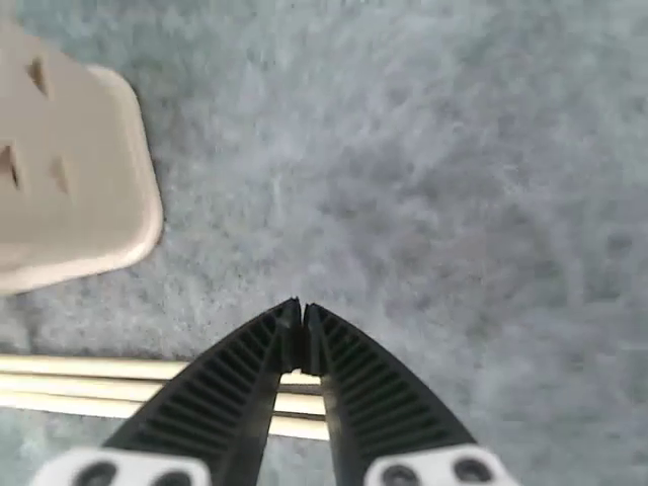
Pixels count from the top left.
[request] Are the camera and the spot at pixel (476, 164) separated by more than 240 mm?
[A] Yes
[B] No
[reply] [B]
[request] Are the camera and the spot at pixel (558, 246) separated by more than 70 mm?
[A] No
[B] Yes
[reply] [B]
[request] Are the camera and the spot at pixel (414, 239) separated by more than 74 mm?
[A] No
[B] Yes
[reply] [B]
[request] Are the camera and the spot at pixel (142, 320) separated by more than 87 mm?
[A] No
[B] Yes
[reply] [B]
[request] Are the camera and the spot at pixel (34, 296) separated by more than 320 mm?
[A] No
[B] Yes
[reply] [A]
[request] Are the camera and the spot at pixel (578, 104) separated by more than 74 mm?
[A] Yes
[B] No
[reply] [A]
